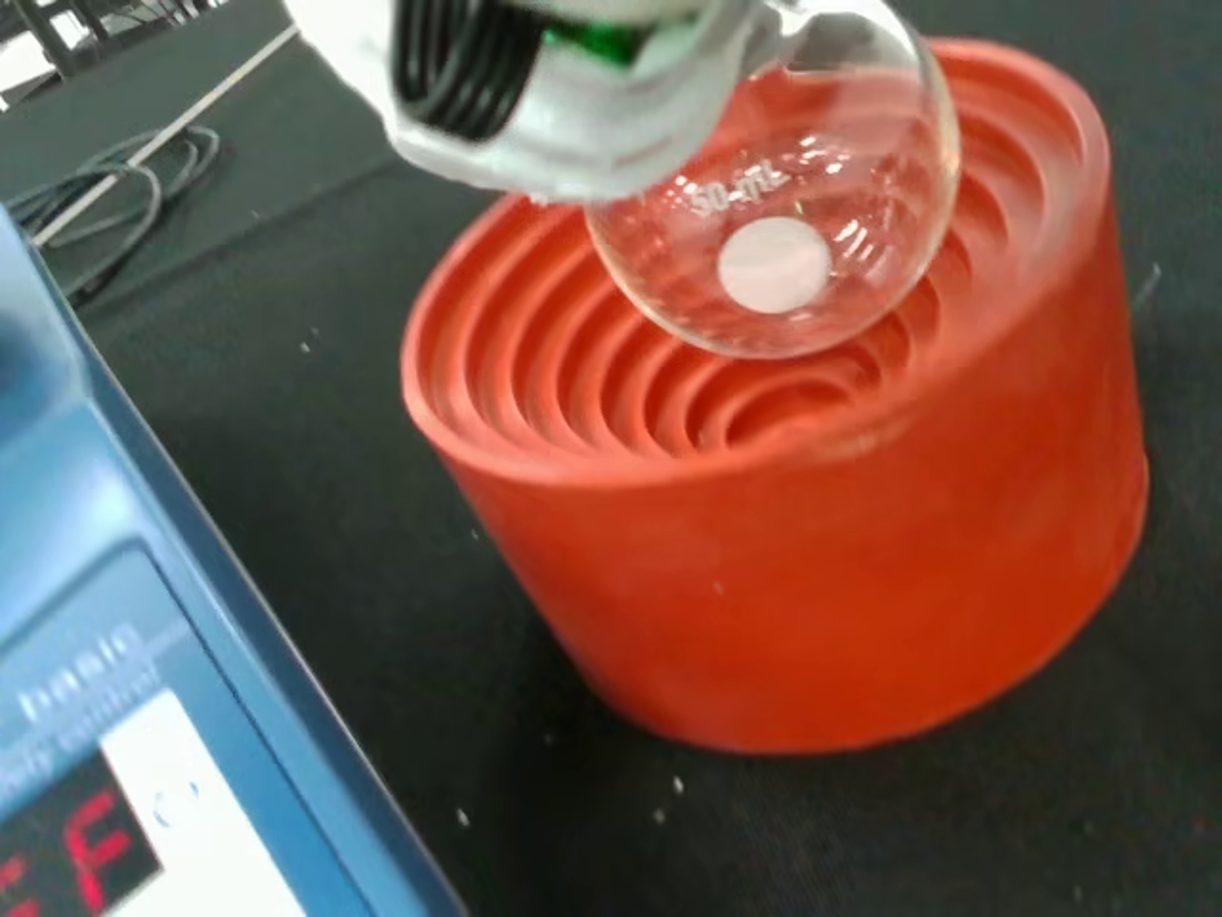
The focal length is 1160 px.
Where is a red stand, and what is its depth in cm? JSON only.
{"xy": [804, 495], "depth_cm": 12.1}
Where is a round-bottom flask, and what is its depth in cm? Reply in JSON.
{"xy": [772, 191], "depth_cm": 14.6}
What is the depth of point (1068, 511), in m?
0.138
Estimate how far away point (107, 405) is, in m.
0.157
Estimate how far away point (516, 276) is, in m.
0.178
